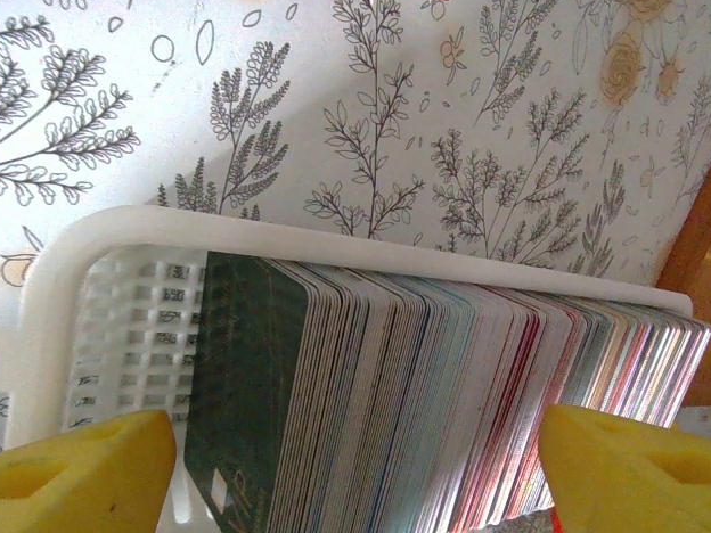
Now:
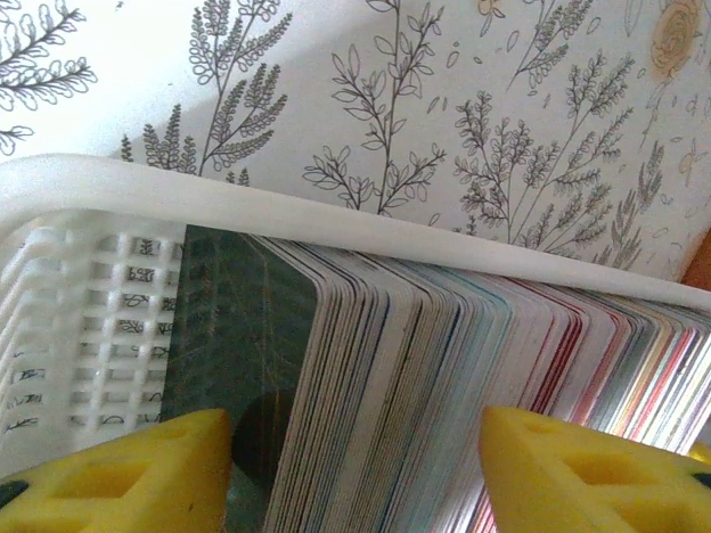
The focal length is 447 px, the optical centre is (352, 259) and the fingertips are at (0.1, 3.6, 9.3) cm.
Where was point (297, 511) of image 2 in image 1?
[304, 478]
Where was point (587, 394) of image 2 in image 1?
[554, 382]
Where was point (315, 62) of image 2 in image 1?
[309, 116]
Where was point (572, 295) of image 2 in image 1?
[537, 298]
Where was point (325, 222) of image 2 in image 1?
[318, 245]
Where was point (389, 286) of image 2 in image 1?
[369, 293]
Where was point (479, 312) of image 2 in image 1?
[446, 312]
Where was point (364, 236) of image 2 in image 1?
[350, 254]
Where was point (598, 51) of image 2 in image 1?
[552, 89]
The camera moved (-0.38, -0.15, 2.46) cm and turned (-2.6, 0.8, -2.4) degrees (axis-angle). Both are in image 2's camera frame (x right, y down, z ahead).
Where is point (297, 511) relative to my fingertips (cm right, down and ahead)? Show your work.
Same point in image 1: (304, 478)
Lens distortion: small
Corrected for the turn = (304, 478) rotated by (2.6, -0.8, 2.4) degrees = (290, 451)
Shift in y = 451 - 511 = -60 px
Pixels from centre = 451 - 259 = 192 px
Depth = (focal length * move down - pixels from centre * move ahead) / shift = (447 * (-0.15) - 192 * 2.46) / (-60) = (-67.05 - 472.32) / (-60) = -539.37 / (-60) = 9.0 cm
Right of the camera = (x - centre x) * depth / focal length = (297 - 352) * 9.0 / 447 = -1.1 cm
Down from the camera = (y - centre y) * depth / focal length = (511 - 259) * 9.0 / 447 = 5.1 cm
Offset = (right, down, depth) - fingertips = (-1.1, 5.1, 9.0) - (0.1, 3.6, 9.3) = (-1.2, 1.5, -0.3) cm
Between the fingers? maybe
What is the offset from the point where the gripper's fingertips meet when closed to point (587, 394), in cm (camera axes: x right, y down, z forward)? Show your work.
Same point in image 1: (554, 382)
Lens distortion: small
Corrected for the turn = (554, 382) rotated by (2.6, -0.8, 2.4) degrees = (539, 368)
Shift in x = 539 - 587 = -48 px
Pixels from centre = 539 - 352 = 187 px
Depth = (focal length * move right - pixels from centre * move ahead) / shift = (447 * (-0.38) - 187 * 2.46) / (-48) = (-169.86 - 460.02) / (-48) = -629.88 / (-48) = 13.1 cm
Right of the camera = (x - centre x) * depth / focal length = (587 - 352) * 13.1 / 447 = 6.9 cm
Down from the camera = (y - centre y) * depth / focal length = (394 - 259) * 13.1 / 447 = 4.0 cm
Offset = (right, down, depth) - fingertips = (6.9, 4.0, 13.1) - (0.1, 3.6, 9.3) = (6.8, 0.4, 3.8) cm
Between the fingers? no
